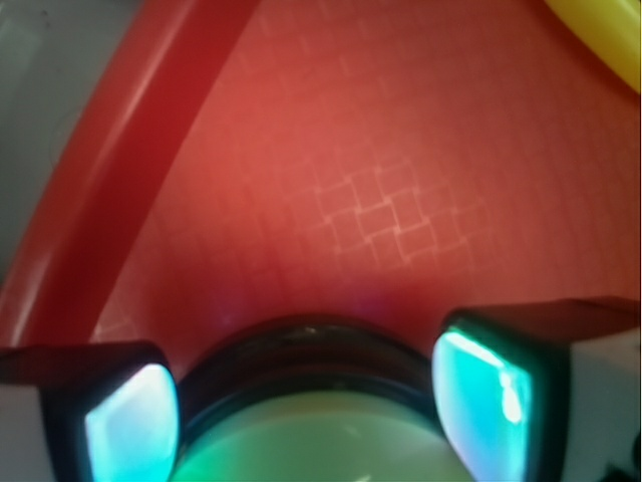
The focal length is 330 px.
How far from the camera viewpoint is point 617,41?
8.3 cm

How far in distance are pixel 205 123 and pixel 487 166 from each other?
8.1 centimetres

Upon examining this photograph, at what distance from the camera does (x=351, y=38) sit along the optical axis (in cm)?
8.9

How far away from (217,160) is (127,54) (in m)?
0.032

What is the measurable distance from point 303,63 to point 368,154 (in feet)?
0.100

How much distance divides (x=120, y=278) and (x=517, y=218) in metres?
0.115

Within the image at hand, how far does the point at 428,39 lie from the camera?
0.297 feet

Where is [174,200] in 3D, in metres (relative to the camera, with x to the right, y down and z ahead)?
(-0.035, -0.012, 0.089)

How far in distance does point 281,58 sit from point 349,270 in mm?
61

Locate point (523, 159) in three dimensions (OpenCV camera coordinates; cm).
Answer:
(6.5, -2.6, 9.4)

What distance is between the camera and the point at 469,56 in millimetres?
91

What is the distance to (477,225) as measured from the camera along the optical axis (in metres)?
0.095

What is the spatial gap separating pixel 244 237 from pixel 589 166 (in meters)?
0.108

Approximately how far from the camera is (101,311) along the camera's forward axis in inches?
3.53

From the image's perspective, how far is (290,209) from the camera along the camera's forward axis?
91 mm

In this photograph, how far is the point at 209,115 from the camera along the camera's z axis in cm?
8.8

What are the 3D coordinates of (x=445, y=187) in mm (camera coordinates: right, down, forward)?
(40, -17, 93)

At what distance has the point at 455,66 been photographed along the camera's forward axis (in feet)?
0.300
